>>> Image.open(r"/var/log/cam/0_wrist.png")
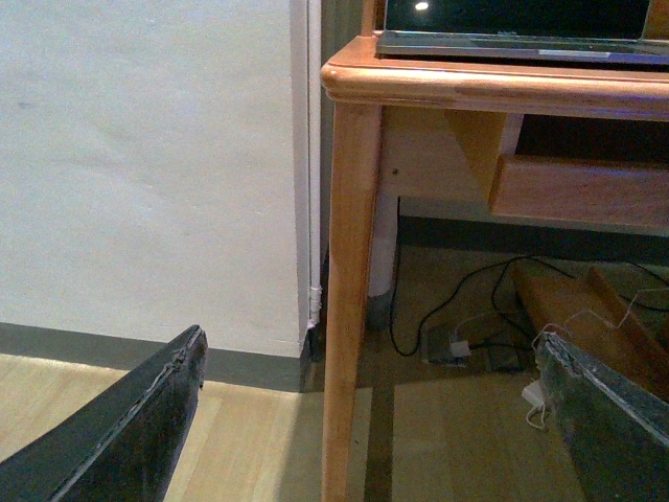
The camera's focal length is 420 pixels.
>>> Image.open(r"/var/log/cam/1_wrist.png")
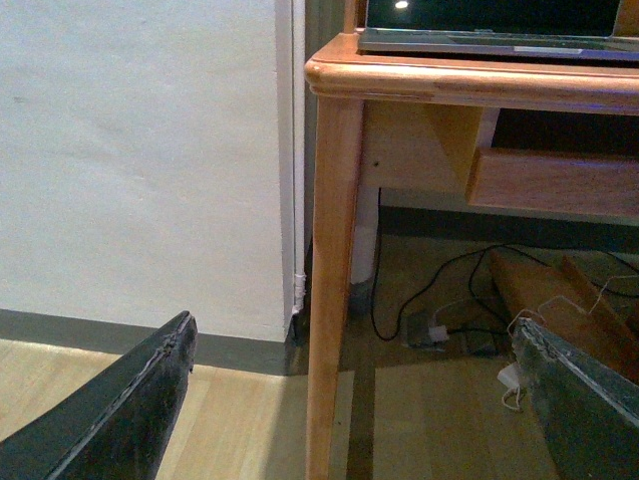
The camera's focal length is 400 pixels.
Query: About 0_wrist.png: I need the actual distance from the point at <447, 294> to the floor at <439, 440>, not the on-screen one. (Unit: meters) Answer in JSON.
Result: {"estimate_m": 0.537}
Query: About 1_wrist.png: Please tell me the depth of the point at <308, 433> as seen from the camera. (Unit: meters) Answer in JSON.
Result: {"estimate_m": 0.596}
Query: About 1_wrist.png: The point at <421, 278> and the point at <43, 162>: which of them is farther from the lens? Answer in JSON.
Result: {"estimate": "point at <421, 278>"}
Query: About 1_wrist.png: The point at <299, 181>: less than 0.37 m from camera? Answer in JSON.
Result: {"estimate": false}
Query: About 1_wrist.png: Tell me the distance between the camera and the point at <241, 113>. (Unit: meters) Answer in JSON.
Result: {"estimate_m": 0.649}
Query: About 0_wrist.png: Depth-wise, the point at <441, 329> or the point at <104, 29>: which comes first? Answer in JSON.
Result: {"estimate": "point at <104, 29>"}
